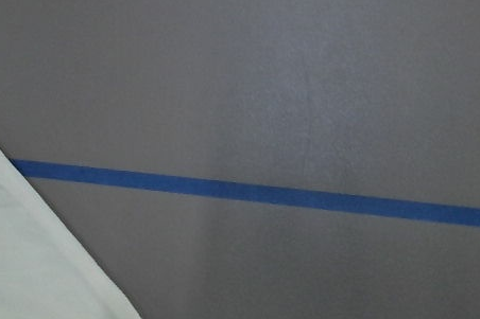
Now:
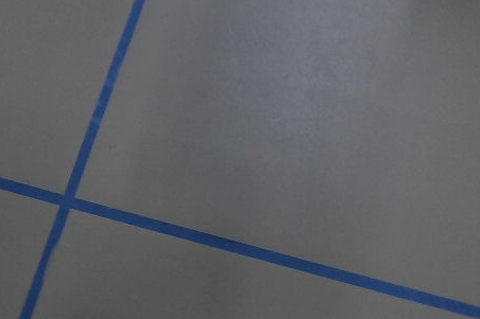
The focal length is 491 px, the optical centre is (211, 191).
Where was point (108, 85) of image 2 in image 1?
out of view
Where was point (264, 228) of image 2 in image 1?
[182, 149]
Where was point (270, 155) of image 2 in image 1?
[183, 55]
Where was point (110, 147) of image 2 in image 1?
out of view
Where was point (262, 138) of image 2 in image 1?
[171, 37]
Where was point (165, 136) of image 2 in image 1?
[37, 54]
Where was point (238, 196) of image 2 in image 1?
[141, 113]
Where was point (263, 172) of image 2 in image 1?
[176, 77]
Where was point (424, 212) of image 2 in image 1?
[420, 94]
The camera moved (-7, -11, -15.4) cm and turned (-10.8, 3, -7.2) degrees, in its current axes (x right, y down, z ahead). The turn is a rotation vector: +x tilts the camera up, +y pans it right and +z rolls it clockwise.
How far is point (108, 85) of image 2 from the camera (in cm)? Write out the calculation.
Same point in image 1: out of view, so can't triangulate
Estimated depth ~ 45.2 cm
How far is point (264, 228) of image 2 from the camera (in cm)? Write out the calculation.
Same point in image 1: (182, 149)
Lens distortion: small
With the camera's turn undone = (182, 149) rotated by (10.8, -3, 7.2) degrees = (166, 48)
Shift in y = 48 - 228 = -180 px
Pixels from centre = 48 - 191 = -143 px
Depth = (focal length * move down - pixels from centre * move ahead) / shift = (491 * (-11) - (-143) * (-15.4)) / (-180) = (-5401 - 2202.2) / (-180) = -7603.2 / (-180) = 42.2 cm
